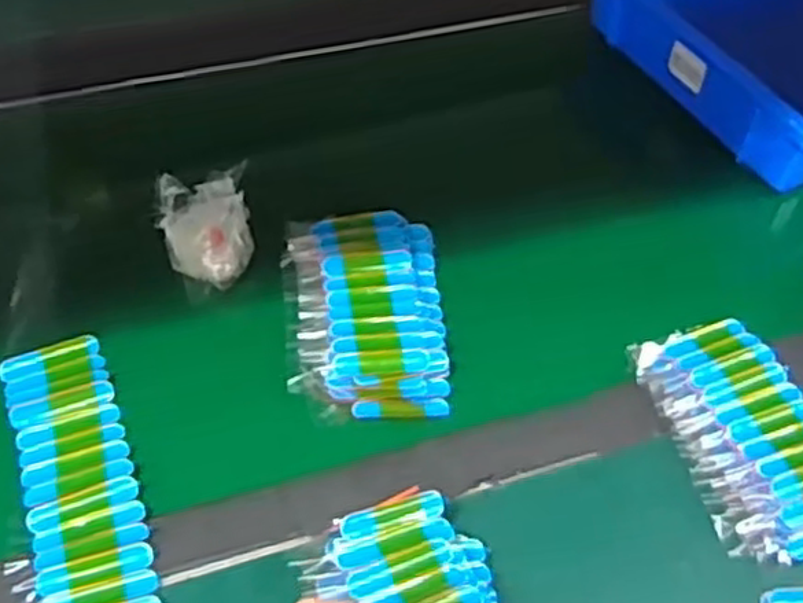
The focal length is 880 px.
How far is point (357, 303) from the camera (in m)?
0.596
